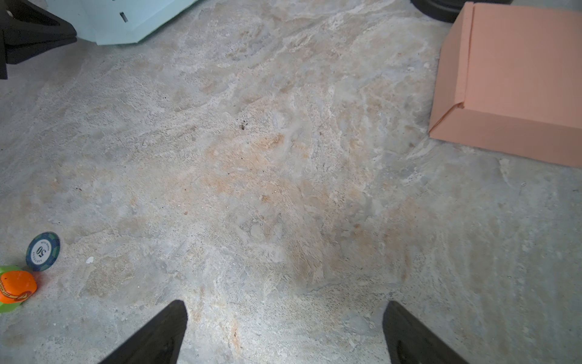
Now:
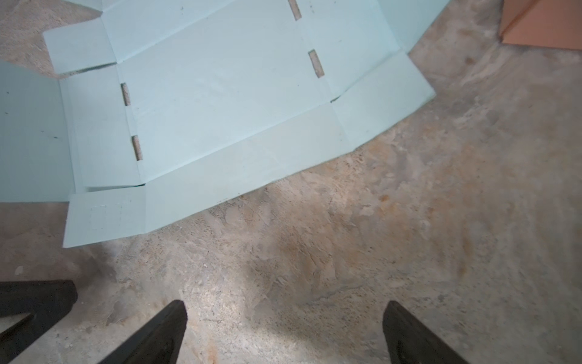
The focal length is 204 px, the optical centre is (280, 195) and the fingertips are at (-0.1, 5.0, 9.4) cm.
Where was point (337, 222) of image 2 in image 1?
[326, 240]
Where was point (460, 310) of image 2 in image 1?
[402, 302]
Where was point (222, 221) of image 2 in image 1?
[248, 234]
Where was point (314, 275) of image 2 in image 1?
[309, 274]
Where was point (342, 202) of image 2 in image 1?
[329, 227]
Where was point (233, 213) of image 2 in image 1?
[256, 229]
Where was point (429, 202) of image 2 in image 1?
[385, 231]
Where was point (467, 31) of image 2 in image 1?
[410, 127]
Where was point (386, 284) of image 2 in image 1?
[356, 283]
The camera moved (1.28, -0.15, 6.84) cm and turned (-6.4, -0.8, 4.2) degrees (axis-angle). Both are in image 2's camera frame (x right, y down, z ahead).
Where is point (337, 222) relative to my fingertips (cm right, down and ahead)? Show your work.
In image 1: (326, 240)
Lens distortion: small
With the camera's turn undone = (326, 240) rotated by (6.4, 0.8, -4.2) degrees = (330, 213)
Disparity in y = 213 - 222 = -9 px, too small to triangulate
Estimated depth ≈ 12.9 cm
Right of the camera = (x - centre x) · depth / focal length = (337 - 280) · 12.9 / 204 = 3.6 cm
Down from the camera = (y - centre y) · depth / focal length = (222 - 195) · 12.9 / 204 = 1.7 cm
Offset = (right, down, depth) - fingertips = (3.6, 1.7, 12.9) - (-0.1, 5.0, 9.4) = (3.7, -3.3, 3.5) cm
Would the fingertips close on that exact spot? no
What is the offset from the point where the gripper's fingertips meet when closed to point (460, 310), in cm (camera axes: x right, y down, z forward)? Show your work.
In image 1: (402, 302)
Lens distortion: small
With the camera's turn undone = (402, 302) rotated by (6.4, 0.8, -4.2) degrees = (406, 266)
Disparity in x = 406 - 460 = -54 px
Pixels from centre = 406 - 280 = 126 px
Depth = (focal length · move right - pixels from centre · move ahead) / disparity = (204 · 1.28 - 126 · 6.84) / (-54) = (261.12 - 861.84) / (-54) = -600.72 / (-54) = 11.1 cm
Right of the camera ≈ 9.9 cm
Down from the camera ≈ 5.8 cm
Offset = (right, down, depth) - fingertips = (9.9, 5.8, 11.1) - (-0.1, 5.0, 9.4) = (10.0, 0.8, 1.7) cm
Would the fingertips close on that exact spot? no
